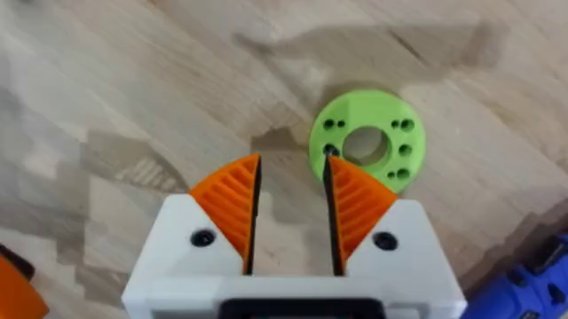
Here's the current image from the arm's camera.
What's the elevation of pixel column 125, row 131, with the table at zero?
Approximately 0.0 centimetres.
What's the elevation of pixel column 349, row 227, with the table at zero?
Approximately 16.3 centimetres.
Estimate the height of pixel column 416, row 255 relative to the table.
Approximately 18.0 centimetres.
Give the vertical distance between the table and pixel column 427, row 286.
Approximately 19.1 centimetres.
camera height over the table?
Approximately 26.9 centimetres.
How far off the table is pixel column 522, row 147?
Approximately 0.0 centimetres.
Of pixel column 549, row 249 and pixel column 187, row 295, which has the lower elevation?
Pixel column 549, row 249.
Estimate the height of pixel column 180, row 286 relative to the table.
Approximately 19.8 centimetres.
